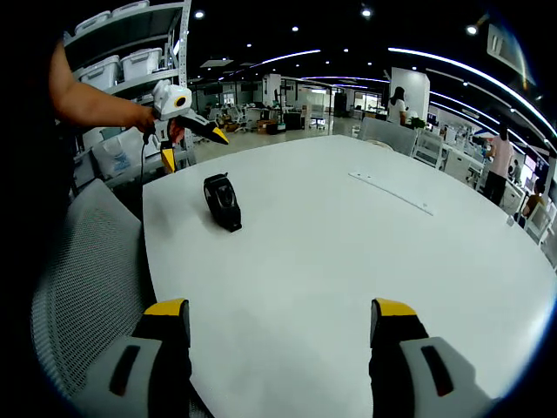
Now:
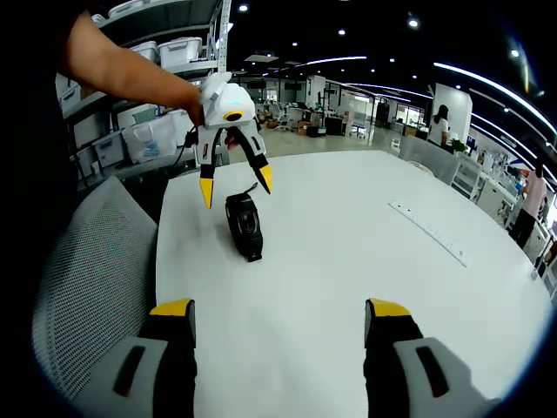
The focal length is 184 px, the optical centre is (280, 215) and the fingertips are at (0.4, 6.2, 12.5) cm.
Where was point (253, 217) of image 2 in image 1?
[230, 190]
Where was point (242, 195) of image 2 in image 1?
[217, 175]
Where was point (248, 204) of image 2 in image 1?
[224, 180]
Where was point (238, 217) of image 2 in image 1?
[216, 192]
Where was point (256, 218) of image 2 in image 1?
[232, 192]
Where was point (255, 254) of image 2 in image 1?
[236, 224]
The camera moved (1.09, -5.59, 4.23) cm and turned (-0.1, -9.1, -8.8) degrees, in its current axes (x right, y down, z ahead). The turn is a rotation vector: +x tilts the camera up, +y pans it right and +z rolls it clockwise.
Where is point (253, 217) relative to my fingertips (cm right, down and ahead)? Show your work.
Match in image 1: (230, 190)
Lens distortion: small
With the camera's turn undone = (230, 190) rotated by (0.1, 9.1, 8.8) degrees = (264, 185)
Shift in y = 185 - 217 = -32 px
Pixels from centre = 185 - 215 = -30 px
Depth = (focal length * move down - pixels from centre * move ahead) / shift = (184 * (-5.59) - (-30) * 4.23) / (-32) = (-1028.56 - (-126.9)) / (-32) = -901.66 / (-32) = 28.2 cm
Right of the camera = (x - centre x) * depth / focal length = (253 - 280) * 28.2 / 184 = -4.1 cm
Down from the camera = (y - centre y) * depth / focal length = (217 - 215) * 28.2 / 184 = 0.3 cm
From the fingertips = (right, down, depth) - fingertips = (-4.1, 0.3, 28.2) - (0.4, 6.2, 12.5) = (-4.5, -5.9, 15.7) cm
Is that point where the fingertips would close? no
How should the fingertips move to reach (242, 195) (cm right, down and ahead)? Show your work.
Match in image 1: (217, 175)
Lens distortion: too large to triangulate
Estimated depth: about 30.1 cm
Right of the camera: about -6.4 cm
Down from the camera: about -3.4 cm
From the fingertips = (right, down, depth) - fingertips = (-6.4, -3.4, 30.1) - (0.4, 6.2, 12.5) = (-6.8, -9.6, 17.6) cm
Is that point where the fingertips would close? no
